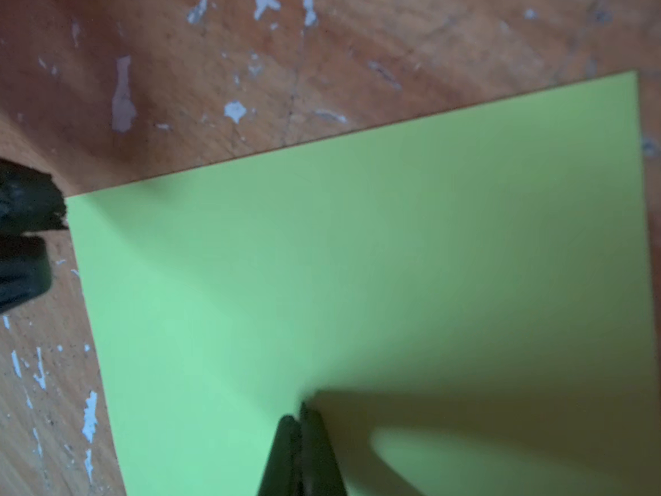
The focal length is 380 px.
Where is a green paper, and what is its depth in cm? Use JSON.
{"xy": [409, 273], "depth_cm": 8.1}
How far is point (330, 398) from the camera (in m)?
0.094
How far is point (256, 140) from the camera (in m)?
0.092
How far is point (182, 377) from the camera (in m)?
0.114
